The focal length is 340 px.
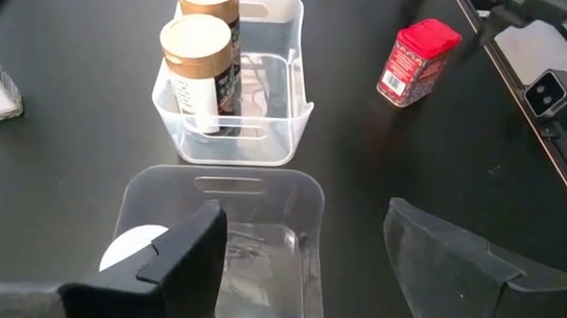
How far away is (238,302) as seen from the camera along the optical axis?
0.274m

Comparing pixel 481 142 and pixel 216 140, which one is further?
pixel 481 142

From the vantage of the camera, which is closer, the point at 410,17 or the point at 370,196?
the point at 370,196

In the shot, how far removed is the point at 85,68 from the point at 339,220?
0.364 meters

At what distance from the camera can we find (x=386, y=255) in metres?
0.309

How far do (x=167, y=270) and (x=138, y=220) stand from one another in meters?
0.203

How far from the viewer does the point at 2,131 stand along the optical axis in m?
0.350

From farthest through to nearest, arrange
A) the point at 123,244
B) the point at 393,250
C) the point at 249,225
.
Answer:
the point at 249,225, the point at 123,244, the point at 393,250

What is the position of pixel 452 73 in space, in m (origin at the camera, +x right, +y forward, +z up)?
(0.235, 0.474, 0.119)

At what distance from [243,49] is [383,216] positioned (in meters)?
0.276

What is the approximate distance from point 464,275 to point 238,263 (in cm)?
24.6

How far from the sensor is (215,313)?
268 mm

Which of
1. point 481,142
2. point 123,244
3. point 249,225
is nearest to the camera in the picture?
point 123,244

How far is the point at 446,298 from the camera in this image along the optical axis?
7.5cm

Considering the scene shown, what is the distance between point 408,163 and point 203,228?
332mm

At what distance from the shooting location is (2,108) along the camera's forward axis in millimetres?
347

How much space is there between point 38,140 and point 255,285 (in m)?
0.277

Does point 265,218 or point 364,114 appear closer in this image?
point 265,218

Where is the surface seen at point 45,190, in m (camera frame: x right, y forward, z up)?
(-0.230, 0.316, -0.030)

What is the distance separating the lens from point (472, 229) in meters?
0.332

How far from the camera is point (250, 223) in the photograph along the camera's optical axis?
1.031 feet

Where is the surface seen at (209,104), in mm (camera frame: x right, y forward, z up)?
(-68, 308, 50)

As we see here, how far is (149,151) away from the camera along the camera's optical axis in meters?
0.353
